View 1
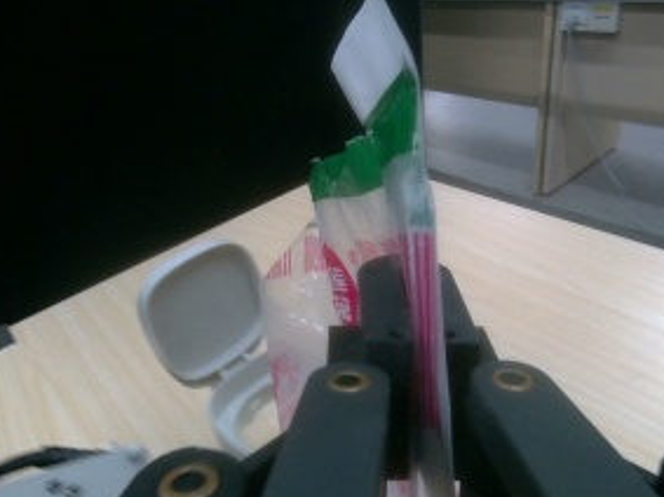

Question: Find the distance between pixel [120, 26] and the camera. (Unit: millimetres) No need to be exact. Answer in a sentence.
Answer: I'd say 1002mm.

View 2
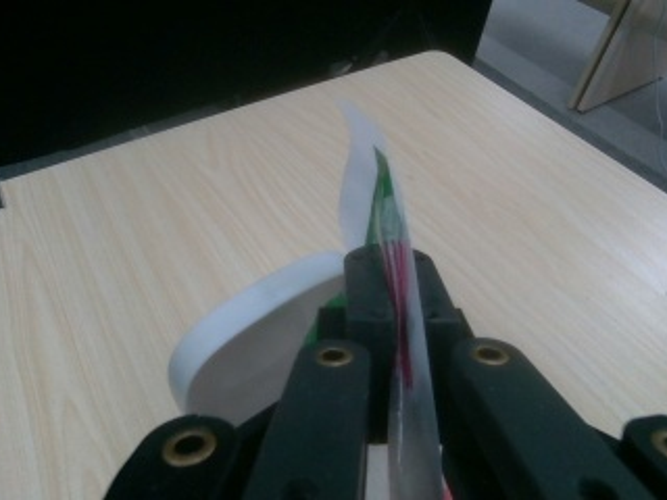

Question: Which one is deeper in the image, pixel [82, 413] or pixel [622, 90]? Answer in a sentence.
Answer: The more distant is pixel [622, 90].

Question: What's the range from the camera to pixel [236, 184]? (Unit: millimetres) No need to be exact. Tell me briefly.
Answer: Estimated at 418mm.

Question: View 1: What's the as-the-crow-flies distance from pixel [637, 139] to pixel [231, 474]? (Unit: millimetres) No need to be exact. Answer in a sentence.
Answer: It comes to 2521mm.

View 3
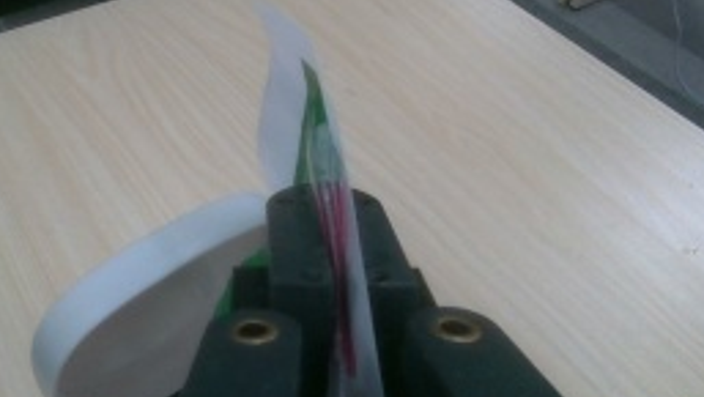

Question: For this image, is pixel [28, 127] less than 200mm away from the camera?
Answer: no

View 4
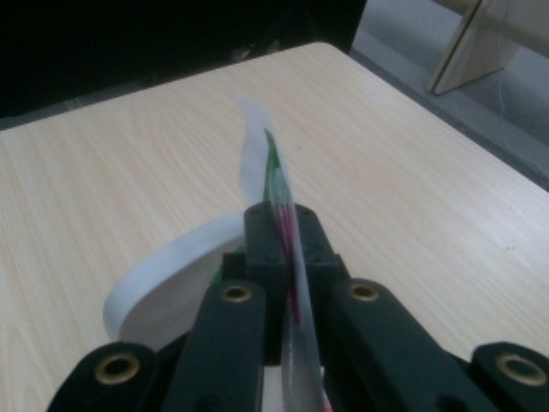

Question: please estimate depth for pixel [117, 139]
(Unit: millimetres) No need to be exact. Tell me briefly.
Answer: Looks like 404mm.

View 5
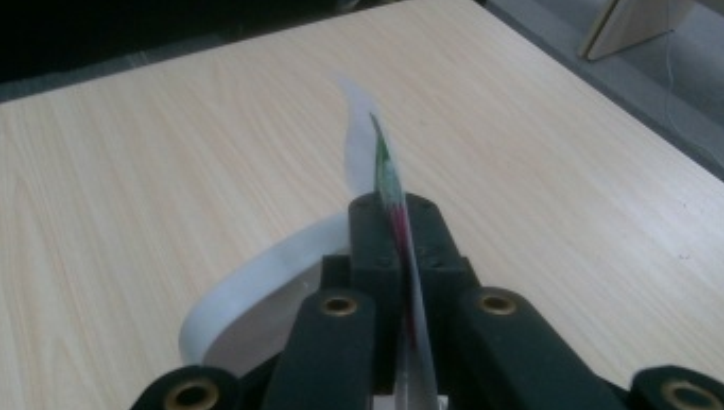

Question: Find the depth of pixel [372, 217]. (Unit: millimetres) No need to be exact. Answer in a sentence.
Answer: It's 99mm away.

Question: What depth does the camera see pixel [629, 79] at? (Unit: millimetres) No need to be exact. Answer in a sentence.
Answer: That's 1630mm.

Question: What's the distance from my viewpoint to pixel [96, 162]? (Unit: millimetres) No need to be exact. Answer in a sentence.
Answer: That's 354mm.

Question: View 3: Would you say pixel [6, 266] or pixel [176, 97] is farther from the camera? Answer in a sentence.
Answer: Pixel [176, 97] is more distant.

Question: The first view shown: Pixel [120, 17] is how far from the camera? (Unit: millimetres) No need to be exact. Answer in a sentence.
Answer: I'd estimate 998mm.

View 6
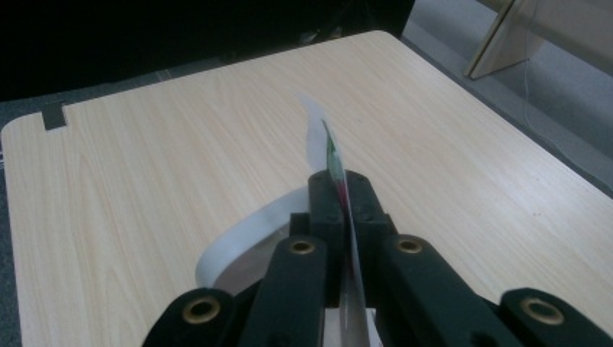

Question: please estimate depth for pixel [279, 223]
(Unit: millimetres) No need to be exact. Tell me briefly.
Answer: Maybe 96mm.

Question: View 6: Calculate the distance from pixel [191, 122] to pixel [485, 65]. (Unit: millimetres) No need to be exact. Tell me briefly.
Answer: About 1692mm, straight-line.

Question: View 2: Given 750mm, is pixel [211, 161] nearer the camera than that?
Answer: yes

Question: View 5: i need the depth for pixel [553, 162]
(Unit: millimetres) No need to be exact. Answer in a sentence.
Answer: I'd estimate 417mm.

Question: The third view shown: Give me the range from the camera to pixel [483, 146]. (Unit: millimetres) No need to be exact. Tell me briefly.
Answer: Close to 424mm.

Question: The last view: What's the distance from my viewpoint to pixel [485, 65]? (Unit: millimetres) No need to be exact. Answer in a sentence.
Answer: I'd estimate 1610mm.

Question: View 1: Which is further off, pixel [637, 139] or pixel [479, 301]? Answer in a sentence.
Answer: That's pixel [637, 139].

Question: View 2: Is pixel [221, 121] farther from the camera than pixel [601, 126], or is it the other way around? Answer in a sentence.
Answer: That's pixel [601, 126].

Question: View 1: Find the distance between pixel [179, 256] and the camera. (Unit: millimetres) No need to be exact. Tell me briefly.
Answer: 282mm, roughly.

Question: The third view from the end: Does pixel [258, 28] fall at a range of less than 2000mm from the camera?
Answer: yes

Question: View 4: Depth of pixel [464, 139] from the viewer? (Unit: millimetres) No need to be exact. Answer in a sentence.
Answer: It's 486mm away.

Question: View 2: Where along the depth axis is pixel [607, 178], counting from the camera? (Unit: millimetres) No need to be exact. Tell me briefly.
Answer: 444mm from the camera.

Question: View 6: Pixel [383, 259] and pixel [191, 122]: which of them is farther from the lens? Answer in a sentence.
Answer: The farther one is pixel [191, 122].

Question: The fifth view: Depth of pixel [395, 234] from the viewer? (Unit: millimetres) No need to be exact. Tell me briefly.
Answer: Estimated at 90mm.

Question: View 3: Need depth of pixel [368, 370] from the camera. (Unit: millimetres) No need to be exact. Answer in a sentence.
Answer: It's 74mm away.

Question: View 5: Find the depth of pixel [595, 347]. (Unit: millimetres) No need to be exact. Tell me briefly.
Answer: Depth: 314mm.

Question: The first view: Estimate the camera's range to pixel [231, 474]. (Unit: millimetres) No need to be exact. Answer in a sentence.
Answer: Pixel [231, 474] sits about 57mm away.

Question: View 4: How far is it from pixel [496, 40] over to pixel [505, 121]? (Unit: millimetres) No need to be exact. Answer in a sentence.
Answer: They're about 349mm apart.

